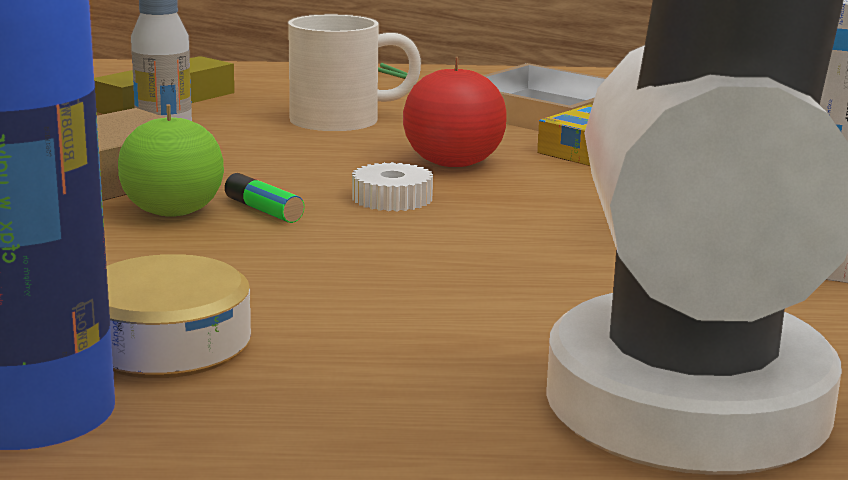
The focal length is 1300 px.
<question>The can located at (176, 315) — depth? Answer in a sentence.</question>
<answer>The distance between the lens and the can located at (176, 315) is 617 millimeters.</answer>
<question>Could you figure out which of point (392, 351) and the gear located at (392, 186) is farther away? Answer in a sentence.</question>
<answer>Depth comparison of point (392, 351) and the gear located at (392, 186): the farther is the gear located at (392, 186).</answer>
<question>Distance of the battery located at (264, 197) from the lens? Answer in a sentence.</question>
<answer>From the lens, the battery located at (264, 197) is about 848 millimeters away.</answer>
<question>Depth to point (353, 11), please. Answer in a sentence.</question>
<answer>In camera coordinates, point (353, 11) has a depth of 4275 millimeters.</answer>
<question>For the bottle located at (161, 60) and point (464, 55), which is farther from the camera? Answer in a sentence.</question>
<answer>Of the bottle located at (161, 60) and point (464, 55), the one with the larger depth is point (464, 55).</answer>
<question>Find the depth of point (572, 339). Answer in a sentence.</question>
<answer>From the lens, point (572, 339) is about 597 millimeters away.</answer>
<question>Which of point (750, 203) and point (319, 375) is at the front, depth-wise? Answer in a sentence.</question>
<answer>Comparing point (750, 203) and point (319, 375), the smaller distance from the camera belongs to point (750, 203).</answer>
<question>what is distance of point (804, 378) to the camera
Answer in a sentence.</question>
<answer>The distance from the camera to point (804, 378) comes out to 564 millimeters.</answer>
